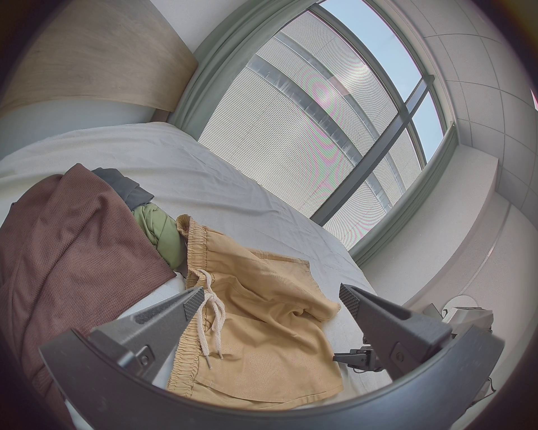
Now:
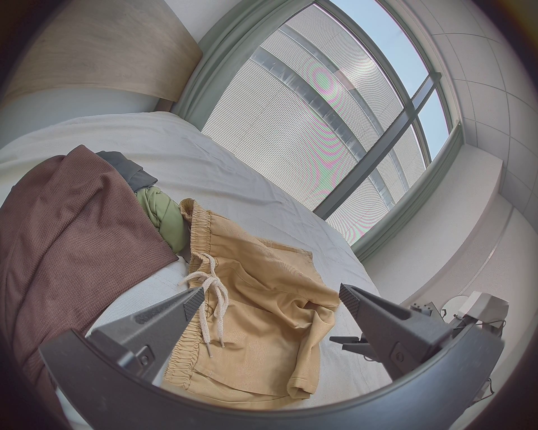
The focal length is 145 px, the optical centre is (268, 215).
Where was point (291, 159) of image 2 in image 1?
[287, 166]
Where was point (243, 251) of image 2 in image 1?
[239, 266]
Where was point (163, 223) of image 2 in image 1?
[160, 240]
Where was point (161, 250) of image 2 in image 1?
[159, 268]
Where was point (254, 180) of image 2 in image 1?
[251, 189]
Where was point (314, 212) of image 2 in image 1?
[312, 218]
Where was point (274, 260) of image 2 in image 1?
[269, 274]
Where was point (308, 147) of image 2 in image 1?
[304, 153]
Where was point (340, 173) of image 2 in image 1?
[337, 178]
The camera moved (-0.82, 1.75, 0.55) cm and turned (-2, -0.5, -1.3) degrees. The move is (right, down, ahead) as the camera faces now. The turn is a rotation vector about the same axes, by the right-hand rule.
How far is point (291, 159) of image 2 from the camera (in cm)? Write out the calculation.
Same point in image 1: (287, 166)
Lens distortion: small
Without the rotation = (287, 166) rotated by (2, 0.5, 1.3) degrees = (290, 161)
Parallax in y = 161 - 159 = 2 px, too small to triangulate
Depth ≈ 122.1 cm
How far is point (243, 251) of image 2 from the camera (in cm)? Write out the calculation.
Same point in image 1: (239, 266)
Lens distortion: small
Without the rotation = (239, 266) rotated by (2, 0.5, 1.3) degrees = (240, 260)
Parallax in y = 260 - 251 = 9 px, too small to triangulate
Depth ≈ 22.2 cm
